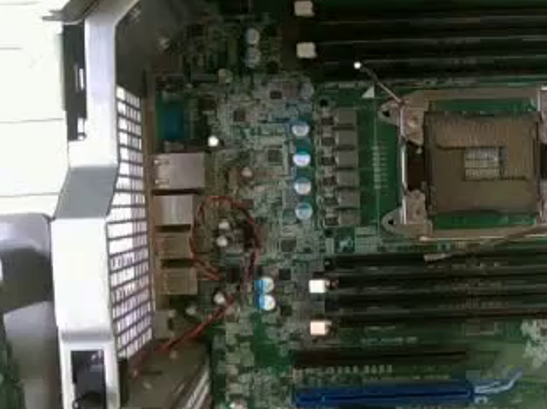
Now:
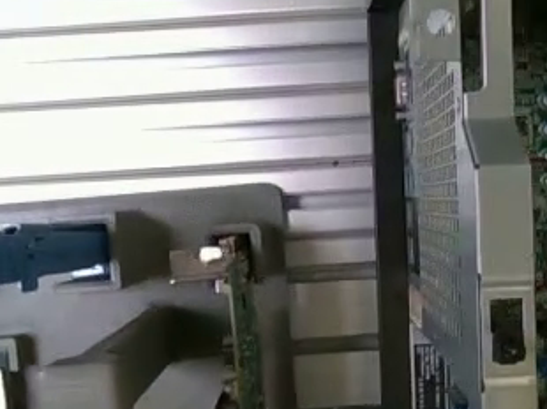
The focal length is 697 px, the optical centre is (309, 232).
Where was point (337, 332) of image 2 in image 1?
hidden
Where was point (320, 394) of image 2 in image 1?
out of view
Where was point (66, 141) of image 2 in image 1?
out of view
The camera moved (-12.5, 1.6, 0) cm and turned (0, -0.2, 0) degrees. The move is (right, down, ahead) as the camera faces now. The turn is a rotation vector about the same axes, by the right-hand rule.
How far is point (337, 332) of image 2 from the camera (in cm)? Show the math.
In image 1: hidden, so can't triangulate
Estimated depth: about 37.5 cm
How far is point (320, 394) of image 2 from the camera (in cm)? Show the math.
In image 1: out of view, so can't triangulate
Estimated depth: about 37.7 cm
